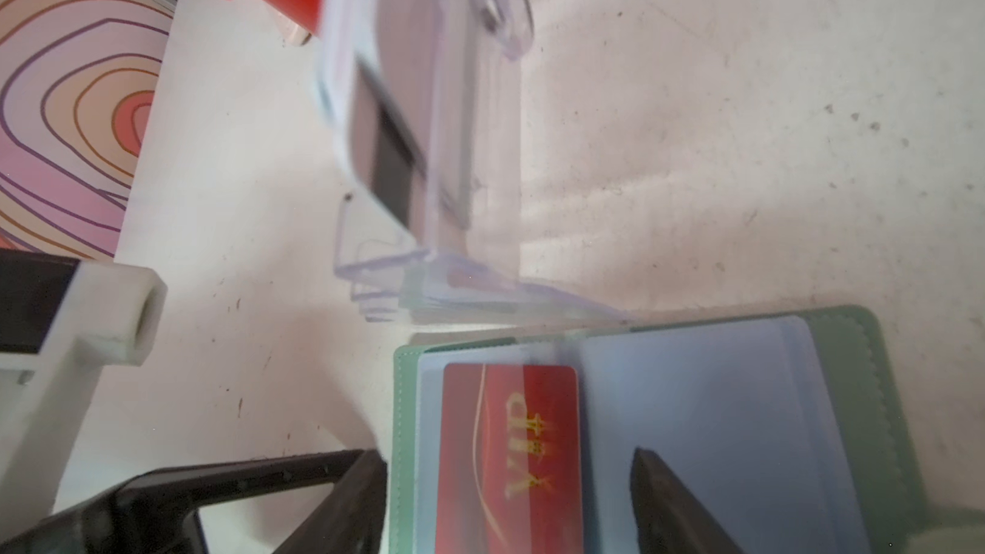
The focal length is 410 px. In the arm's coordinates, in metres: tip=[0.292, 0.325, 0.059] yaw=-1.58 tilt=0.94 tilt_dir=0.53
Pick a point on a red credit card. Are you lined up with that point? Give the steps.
Red credit card: pixel (492, 439)
Where the gripper would land, going straight down: (567, 449)
Error right in the picture ≈ -0.023 m
Error up in the picture ≈ 0.002 m
Picture right, in the arm's axes = (cos(yaw), sin(yaw)) = (cos(-1.58), sin(-1.58)) = (-0.009, -1.000)
Picture up, in the arm's axes = (-sin(yaw), cos(yaw)) = (1.000, -0.009)
Move = error right * picture right + error up * picture up = -0.023 * (-0.009, -1.000) + 0.002 * (1.000, -0.009) = (0.002, 0.023) m
New position = tip + move = (0.292, 0.325) + (0.002, 0.023) = (0.294, 0.348) m
Distance to move = sqrt(0.002^2 + 0.023^2) = 0.023 m
Lined up (within 0.02 m)? 0.023 >= 0.02, so no
